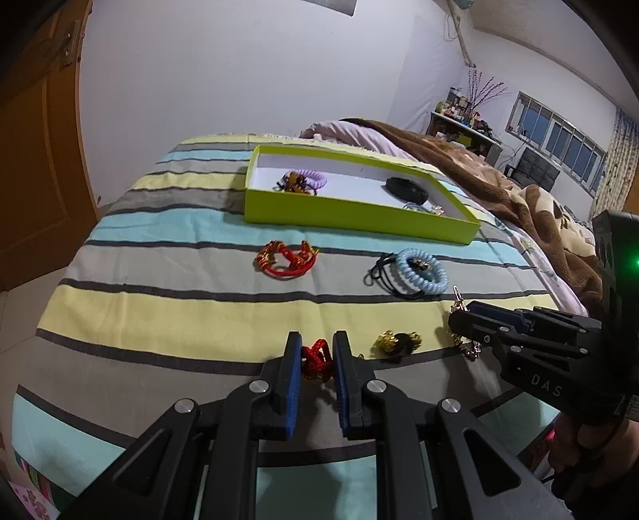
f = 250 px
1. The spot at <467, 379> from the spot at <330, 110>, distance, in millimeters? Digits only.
1646
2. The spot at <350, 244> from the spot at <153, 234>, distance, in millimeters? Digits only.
180
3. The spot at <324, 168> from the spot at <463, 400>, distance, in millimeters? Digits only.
324
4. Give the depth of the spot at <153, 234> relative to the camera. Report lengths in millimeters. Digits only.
183
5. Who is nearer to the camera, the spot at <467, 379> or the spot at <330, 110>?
spot at <467, 379>
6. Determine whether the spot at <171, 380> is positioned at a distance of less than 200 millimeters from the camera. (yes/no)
yes
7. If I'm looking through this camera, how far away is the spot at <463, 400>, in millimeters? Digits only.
125
